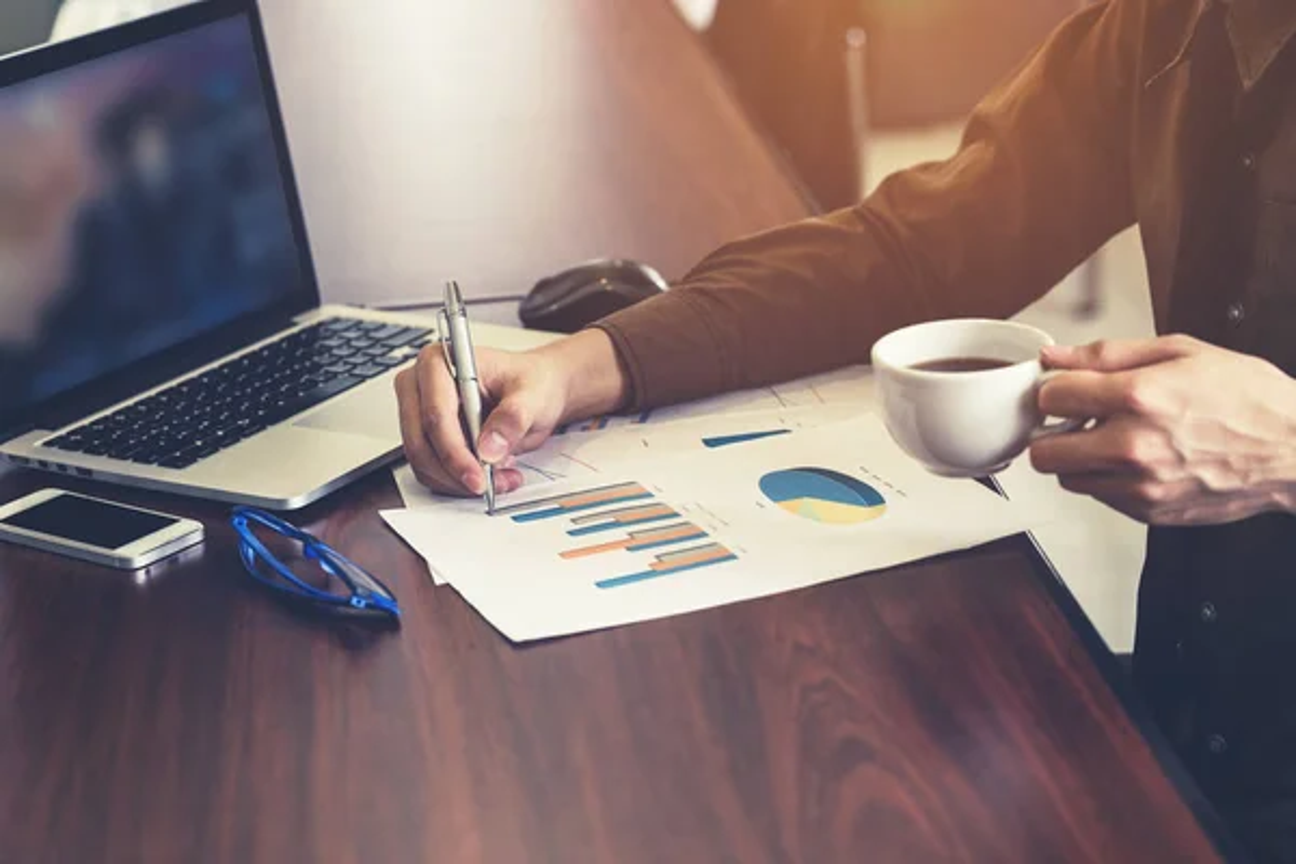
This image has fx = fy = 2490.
the computer mouse at pixel (588,294) depth from viewpoint = 1.6 metres
the blue eyeglasses at pixel (312,551) distance to camera = 1.3 metres
3D dist the white coffee cup at pixel (964,398) to the blue eyeglasses at pixel (312,551) = 0.3 metres
the white paper document at pixel (700,528) camera distance = 1.3 metres
camera depth of the laptop keyboard at pixel (247,396) = 1.5 metres
the white coffee cup at pixel (964,398) distance to camera = 1.2 metres
camera-to-silver pen at pixel (465,372) distance = 1.4 metres
farther item, the point at (1137,44) vs the point at (281,638) = the point at (1137,44)
